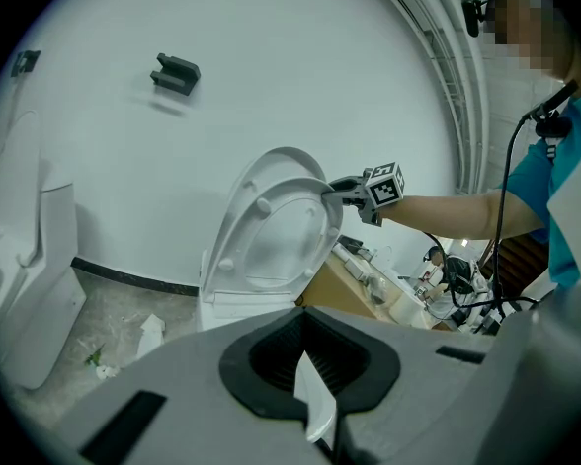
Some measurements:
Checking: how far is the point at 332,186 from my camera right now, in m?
approximately 0.397 metres
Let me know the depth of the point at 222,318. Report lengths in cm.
approximately 38.8 centimetres
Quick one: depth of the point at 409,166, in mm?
approximately 1055 millimetres
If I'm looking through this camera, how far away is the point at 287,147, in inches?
approximately 17.1 inches
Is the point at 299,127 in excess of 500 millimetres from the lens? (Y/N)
Y
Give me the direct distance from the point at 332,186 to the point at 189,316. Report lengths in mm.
approximately 992 millimetres
